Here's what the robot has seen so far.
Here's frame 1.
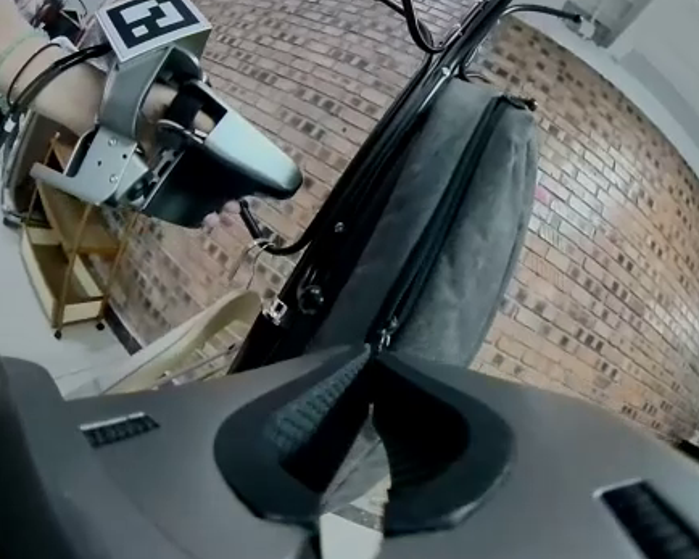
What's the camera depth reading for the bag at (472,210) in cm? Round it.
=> 12
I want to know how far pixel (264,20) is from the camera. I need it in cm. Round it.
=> 76
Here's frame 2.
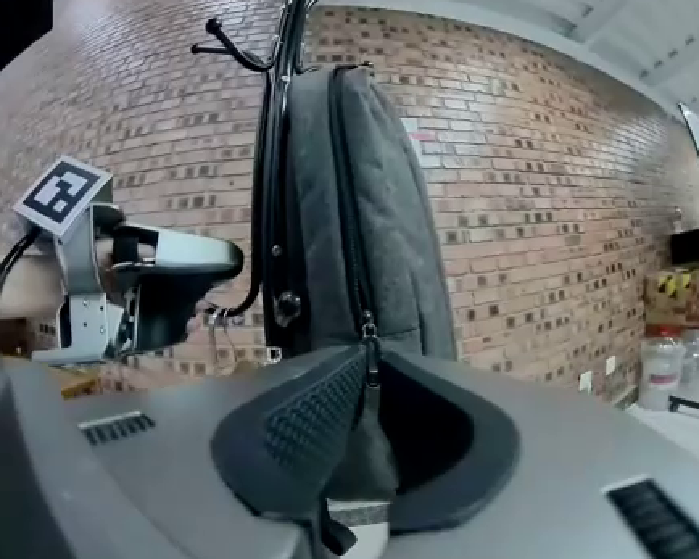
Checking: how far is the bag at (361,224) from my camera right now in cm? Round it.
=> 15
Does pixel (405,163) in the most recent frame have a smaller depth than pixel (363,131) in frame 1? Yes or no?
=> yes
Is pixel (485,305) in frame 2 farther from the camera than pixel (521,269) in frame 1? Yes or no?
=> yes
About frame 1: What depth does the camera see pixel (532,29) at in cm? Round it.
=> 58
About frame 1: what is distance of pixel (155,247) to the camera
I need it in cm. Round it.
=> 95
